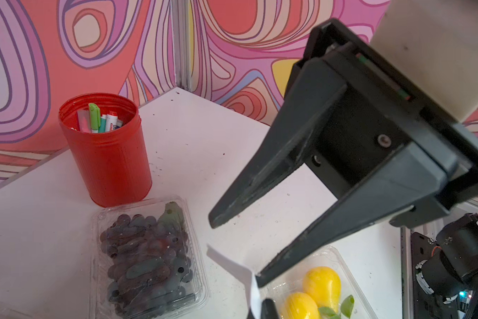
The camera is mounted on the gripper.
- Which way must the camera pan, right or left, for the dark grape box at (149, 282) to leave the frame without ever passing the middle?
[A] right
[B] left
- A
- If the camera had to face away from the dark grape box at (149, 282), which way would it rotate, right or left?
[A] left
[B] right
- B
